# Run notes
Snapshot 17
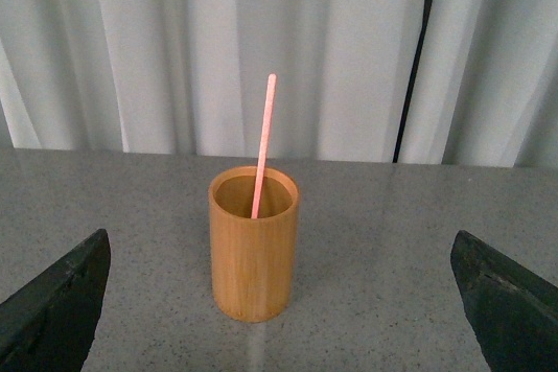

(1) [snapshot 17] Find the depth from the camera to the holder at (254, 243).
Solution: Roughly 34.7 centimeters.
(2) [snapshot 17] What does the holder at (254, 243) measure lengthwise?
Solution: Maybe 14.9 centimeters.
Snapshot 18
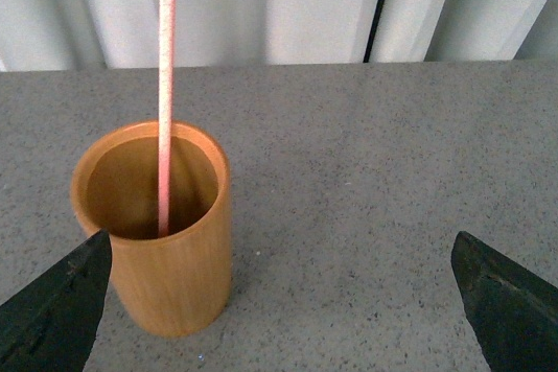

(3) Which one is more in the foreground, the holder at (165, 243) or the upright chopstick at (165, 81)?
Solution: The holder is closer to the camera.
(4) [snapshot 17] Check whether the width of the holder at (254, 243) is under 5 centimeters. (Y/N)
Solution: N
